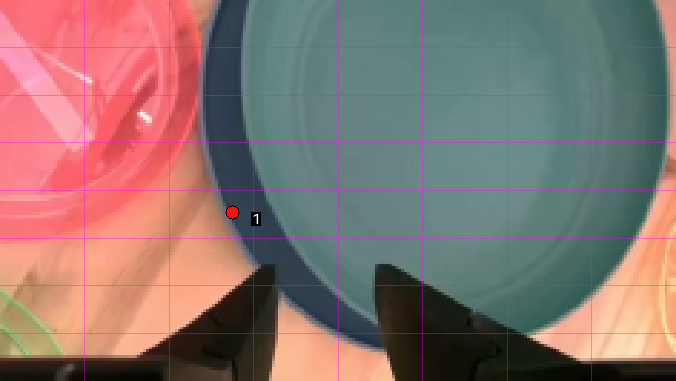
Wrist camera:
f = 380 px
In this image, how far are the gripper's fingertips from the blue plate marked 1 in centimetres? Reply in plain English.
8.0 cm away.
